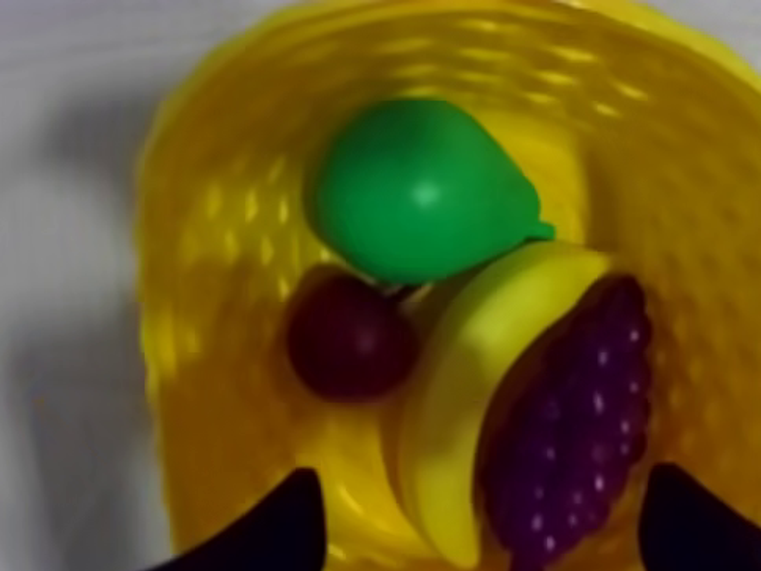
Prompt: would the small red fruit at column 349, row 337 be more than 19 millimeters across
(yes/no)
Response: Yes

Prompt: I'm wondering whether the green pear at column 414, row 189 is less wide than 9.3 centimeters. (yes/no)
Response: Yes

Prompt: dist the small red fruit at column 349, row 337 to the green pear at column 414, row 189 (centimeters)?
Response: 5.9 centimeters

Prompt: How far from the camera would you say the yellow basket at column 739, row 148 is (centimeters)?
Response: 16.9 centimeters

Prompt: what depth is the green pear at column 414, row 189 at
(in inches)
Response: 7.7 inches

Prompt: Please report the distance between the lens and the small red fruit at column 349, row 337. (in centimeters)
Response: 21.7 centimeters

